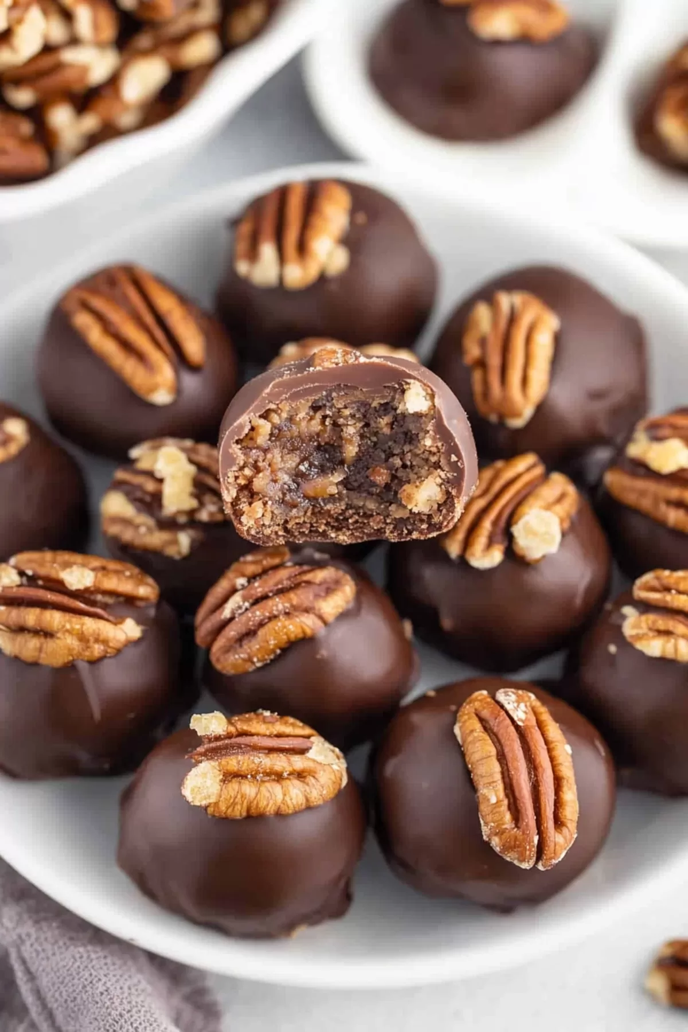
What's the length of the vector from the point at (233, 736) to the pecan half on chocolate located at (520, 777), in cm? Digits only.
4.2
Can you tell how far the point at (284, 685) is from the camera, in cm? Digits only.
27.5
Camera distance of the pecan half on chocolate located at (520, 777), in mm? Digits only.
262
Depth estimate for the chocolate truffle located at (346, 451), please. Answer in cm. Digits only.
26.1
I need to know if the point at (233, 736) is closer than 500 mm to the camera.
Yes.
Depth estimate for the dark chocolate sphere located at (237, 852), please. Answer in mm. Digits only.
261
